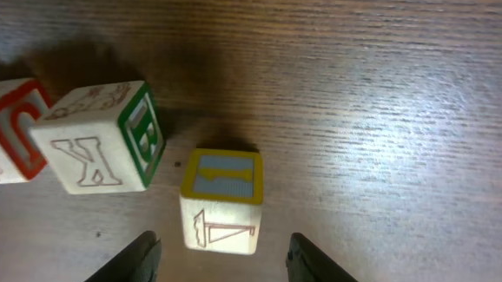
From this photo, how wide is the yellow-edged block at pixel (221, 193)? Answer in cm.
2.8
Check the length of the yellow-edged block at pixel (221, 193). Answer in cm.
4.1
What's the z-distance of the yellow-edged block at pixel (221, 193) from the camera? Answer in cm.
10.2
